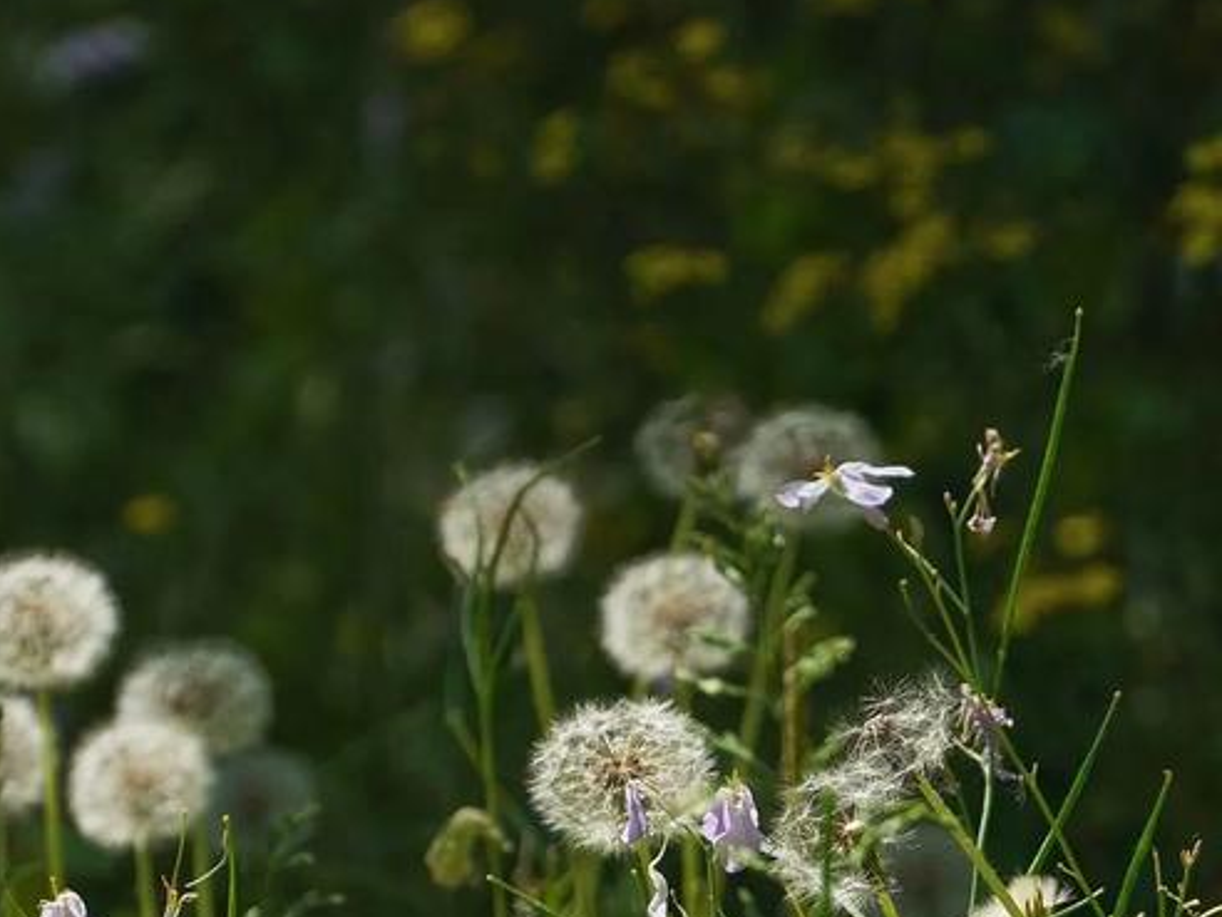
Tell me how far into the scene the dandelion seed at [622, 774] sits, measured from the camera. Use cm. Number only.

111

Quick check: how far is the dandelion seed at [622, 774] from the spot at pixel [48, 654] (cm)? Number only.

37

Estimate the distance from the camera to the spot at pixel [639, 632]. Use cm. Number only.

142

